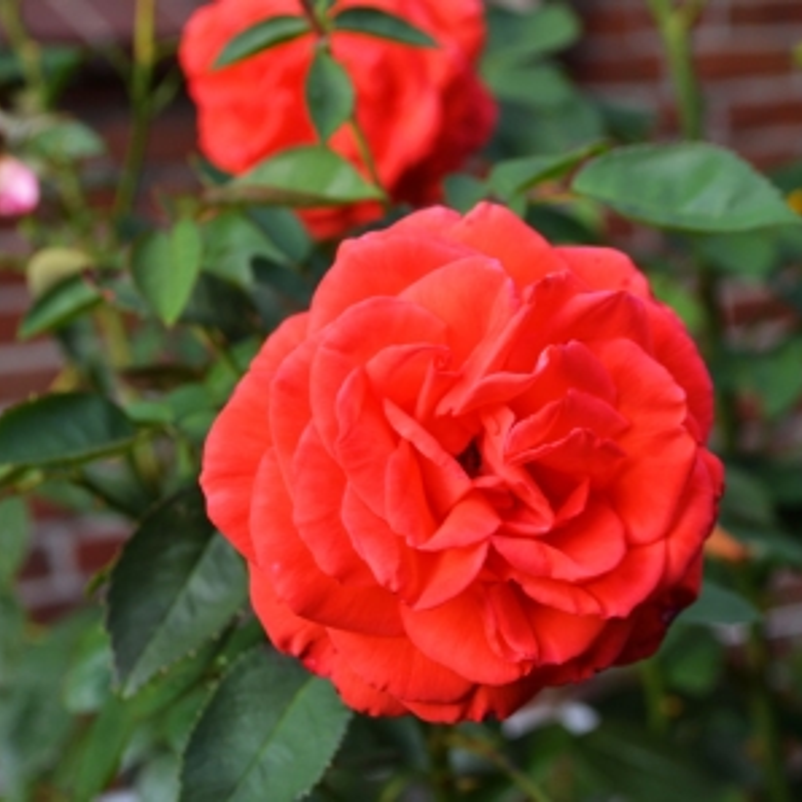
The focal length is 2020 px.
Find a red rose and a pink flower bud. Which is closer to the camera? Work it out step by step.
Red rose: pixel (466, 469), depth ≈ 40.3 cm
Pink flower bud: pixel (1, 187), depth ≈ 52.9 cm
Comparison: 40.3 < 52.9
Closer to the camera: red rose
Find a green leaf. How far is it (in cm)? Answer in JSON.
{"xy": [684, 189], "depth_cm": 45.4}
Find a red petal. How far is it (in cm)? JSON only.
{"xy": [246, 437], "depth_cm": 39.2}
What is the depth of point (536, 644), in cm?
38.3
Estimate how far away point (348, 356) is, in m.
0.383
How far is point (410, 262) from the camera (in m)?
0.395
